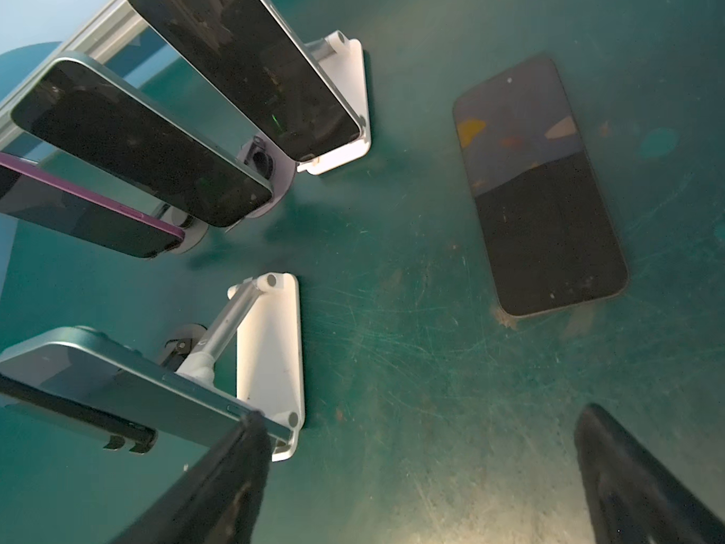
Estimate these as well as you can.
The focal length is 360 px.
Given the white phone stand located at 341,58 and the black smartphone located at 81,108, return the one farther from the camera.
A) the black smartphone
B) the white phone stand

B) the white phone stand

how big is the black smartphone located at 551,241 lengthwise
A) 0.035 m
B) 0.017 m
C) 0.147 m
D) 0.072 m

C) 0.147 m

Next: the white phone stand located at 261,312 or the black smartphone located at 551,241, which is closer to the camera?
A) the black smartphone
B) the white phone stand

A) the black smartphone

